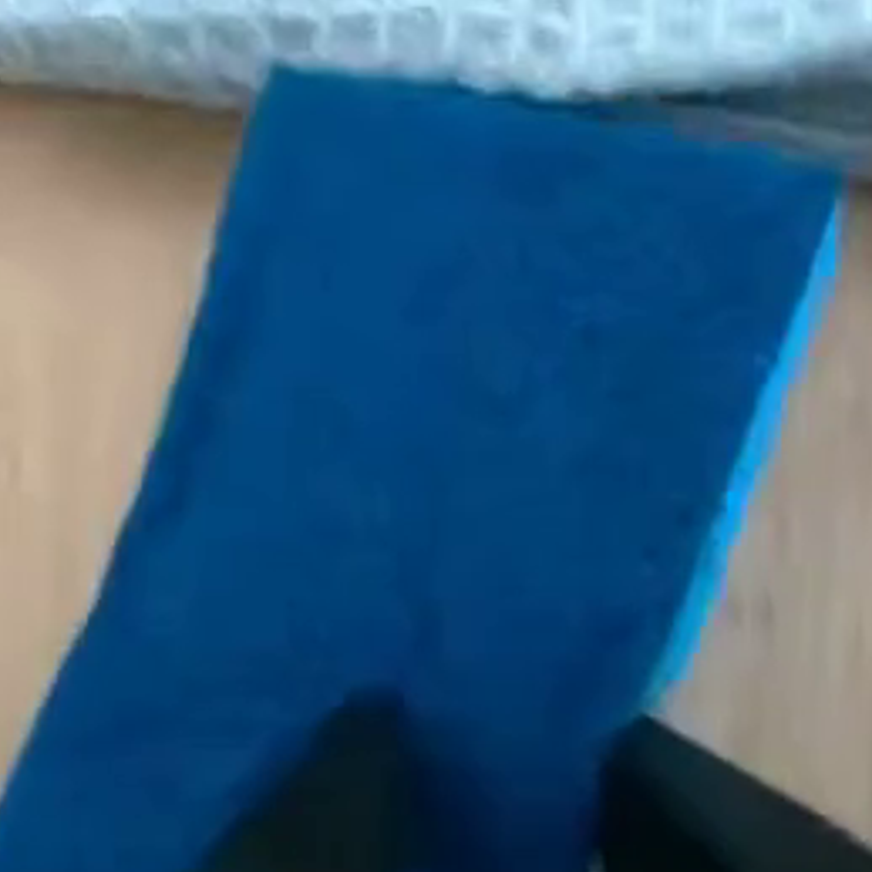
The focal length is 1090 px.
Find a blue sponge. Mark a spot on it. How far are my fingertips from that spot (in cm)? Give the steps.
Where the fingertips would meet: pixel (512, 752), depth ≈ 10.9 cm
Blue sponge: pixel (513, 274), depth ≈ 9.8 cm
Ahead = object depth − fingertip depth = 9.8 − 10.9 = -1.1 cm
Right of the fingertips ≈ -0.1 cm
Down from the fingertips ≈ -4.5 cm
Distance = √(ahead² + right² + down²) = √((-1.1)² + (-0.1)² + (-4.5)²) = 4.6 cm
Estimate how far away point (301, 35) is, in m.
0.104
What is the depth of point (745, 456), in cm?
9.5
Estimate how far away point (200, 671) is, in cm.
9.6
